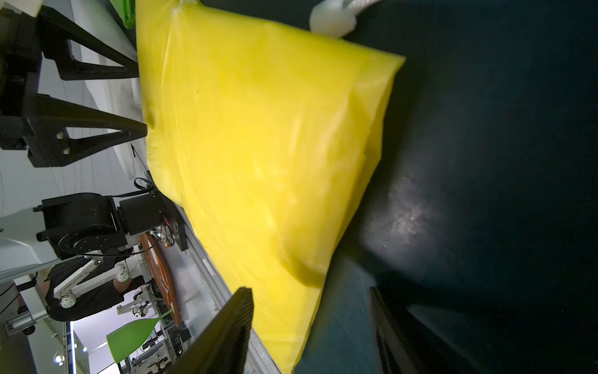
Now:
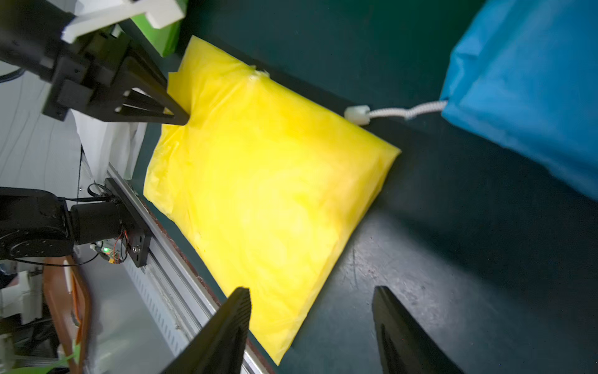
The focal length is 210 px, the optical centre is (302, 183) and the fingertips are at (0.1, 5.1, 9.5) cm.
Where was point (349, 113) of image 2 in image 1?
[317, 16]
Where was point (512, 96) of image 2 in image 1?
out of view
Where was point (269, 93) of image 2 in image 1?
[192, 28]
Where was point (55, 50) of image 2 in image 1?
out of view
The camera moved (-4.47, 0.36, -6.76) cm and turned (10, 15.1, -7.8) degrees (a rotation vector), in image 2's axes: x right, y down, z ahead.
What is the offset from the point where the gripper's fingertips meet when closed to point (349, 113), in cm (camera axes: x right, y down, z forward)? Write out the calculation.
Match in image 1: (317, 16)
Lens distortion: small
With the camera's turn undone = (317, 16) rotated by (-10, -15.1, 7.8) degrees = (281, 68)
Disparity in x = 281 - 349 = -68 px
Pixels from centre = 281 - 302 = -21 px
Depth = (focal length × move right - pixels from centre × move ahead) / disparity = (210 × (-4.47) - (-21) × (-6.76)) / (-68) = (-938.7 - 141.96) / (-68) = -1080.66 / (-68) = 15.9 cm
Right of the camera ≈ 3.6 cm
Down from the camera ≈ -5.0 cm
From the fingertips = (right, down, depth) - fingertips = (3.6, -5.0, 15.9) - (0.1, 5.1, 9.5) = (3.5, -10.1, 6.4) cm
Between the fingers? no
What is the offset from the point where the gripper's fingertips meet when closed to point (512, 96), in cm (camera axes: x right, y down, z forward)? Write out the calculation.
Match in image 1: out of view, so can't triangulate
Estimated depth ≈ 9.8 cm
Right of the camera ≈ 9.8 cm
Down from the camera ≈ -3.8 cm
From the fingertips = (right, down, depth) - fingertips = (9.8, -3.8, 9.8) - (0.1, 5.1, 9.5) = (9.7, -8.9, 0.3) cm
Between the fingers? no
